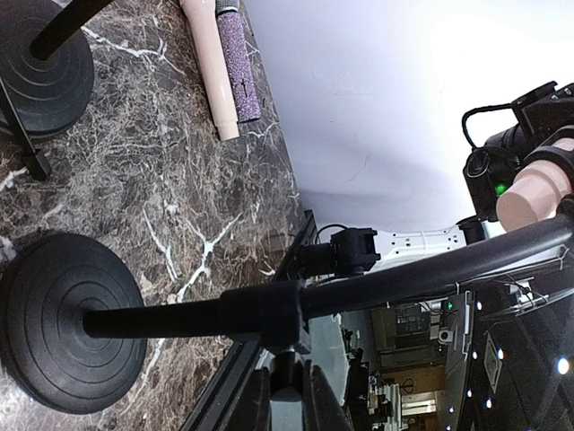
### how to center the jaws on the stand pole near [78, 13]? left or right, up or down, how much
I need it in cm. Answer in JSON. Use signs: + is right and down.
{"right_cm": -10.9, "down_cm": -13.9}

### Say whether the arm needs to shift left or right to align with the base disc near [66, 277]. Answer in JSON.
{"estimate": "left"}

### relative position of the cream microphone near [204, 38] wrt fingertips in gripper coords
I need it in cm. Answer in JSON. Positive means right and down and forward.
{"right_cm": -10.1, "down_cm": -15.7, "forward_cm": 34.1}

